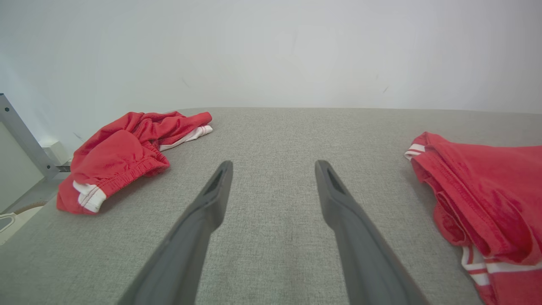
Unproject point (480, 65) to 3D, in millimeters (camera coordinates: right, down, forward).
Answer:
(583, -271, 533)

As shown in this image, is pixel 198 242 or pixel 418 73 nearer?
pixel 198 242

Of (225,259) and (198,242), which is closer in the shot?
(198,242)

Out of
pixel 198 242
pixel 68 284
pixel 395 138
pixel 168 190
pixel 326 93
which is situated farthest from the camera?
pixel 326 93

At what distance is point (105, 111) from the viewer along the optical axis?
64.6cm

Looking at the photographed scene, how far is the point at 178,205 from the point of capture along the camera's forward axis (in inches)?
8.77

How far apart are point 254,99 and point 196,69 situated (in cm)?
18.5

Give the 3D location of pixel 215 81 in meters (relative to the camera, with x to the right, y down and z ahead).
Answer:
(-0.164, -0.234, 0.589)

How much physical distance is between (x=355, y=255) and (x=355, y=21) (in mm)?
606

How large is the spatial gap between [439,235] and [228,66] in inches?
22.84

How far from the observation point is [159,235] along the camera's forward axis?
196 mm

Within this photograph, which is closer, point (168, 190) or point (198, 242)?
point (198, 242)

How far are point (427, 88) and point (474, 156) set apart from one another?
18.90 inches

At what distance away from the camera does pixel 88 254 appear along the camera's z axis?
7.21 inches

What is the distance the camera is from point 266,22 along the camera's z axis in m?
0.51

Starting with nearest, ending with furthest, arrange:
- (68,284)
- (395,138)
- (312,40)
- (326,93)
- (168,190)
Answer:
(68,284)
(168,190)
(395,138)
(312,40)
(326,93)

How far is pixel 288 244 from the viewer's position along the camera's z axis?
187 millimetres

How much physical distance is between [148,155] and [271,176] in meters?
0.15

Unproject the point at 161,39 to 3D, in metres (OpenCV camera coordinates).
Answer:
(-0.298, -0.331, 0.533)

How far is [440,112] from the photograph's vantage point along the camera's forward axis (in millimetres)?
419

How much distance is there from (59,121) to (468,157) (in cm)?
107.3

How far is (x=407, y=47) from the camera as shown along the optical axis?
1.716 feet

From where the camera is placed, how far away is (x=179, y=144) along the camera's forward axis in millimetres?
324
